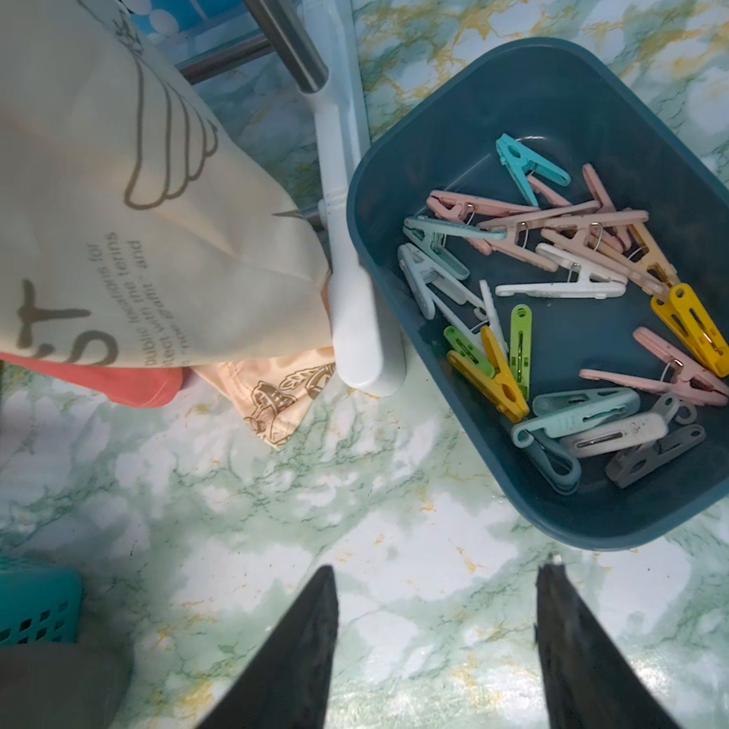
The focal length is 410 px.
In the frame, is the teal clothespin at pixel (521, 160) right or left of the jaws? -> right
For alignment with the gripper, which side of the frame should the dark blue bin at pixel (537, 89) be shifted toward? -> left
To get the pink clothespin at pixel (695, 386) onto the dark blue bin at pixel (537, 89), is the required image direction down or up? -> up
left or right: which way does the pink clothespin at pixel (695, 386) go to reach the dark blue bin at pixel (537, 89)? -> left
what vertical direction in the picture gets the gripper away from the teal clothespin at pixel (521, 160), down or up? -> down
